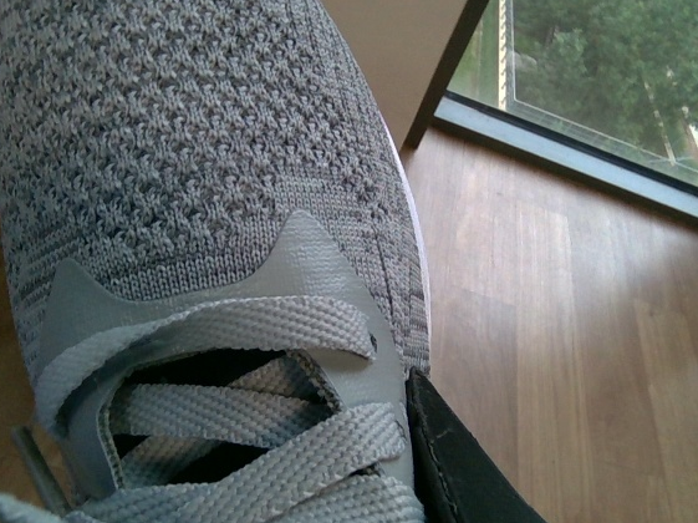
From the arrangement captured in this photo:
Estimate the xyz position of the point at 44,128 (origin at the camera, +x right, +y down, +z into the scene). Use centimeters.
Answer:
(-5.3, -2.3, 8.6)

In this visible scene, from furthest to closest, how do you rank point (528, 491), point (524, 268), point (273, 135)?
point (524, 268)
point (528, 491)
point (273, 135)

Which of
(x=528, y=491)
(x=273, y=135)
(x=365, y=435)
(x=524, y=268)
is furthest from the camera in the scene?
(x=524, y=268)

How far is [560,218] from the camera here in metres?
0.960

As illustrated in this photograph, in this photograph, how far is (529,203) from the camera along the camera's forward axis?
0.960 meters

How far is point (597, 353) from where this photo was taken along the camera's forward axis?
0.780m

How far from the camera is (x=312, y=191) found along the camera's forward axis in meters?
0.085

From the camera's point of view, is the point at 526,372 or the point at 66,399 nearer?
the point at 66,399

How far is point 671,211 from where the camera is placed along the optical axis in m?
1.051

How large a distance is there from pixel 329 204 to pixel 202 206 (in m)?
0.021

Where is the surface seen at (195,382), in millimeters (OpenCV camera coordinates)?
(-23, 18, 73)

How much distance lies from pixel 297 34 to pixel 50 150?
0.162 ft

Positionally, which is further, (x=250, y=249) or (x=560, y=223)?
(x=560, y=223)

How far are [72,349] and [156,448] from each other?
0.061 feet

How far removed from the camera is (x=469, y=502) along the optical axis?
0.062m

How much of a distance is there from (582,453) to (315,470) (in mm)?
723

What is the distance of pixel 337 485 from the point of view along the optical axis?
6.2 cm

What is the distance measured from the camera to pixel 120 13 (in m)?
0.090

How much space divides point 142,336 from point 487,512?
51 mm

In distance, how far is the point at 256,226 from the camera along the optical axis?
0.078 metres

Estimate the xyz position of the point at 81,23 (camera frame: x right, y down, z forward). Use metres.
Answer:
(-0.048, -0.043, 0.090)

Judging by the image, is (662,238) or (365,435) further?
(662,238)
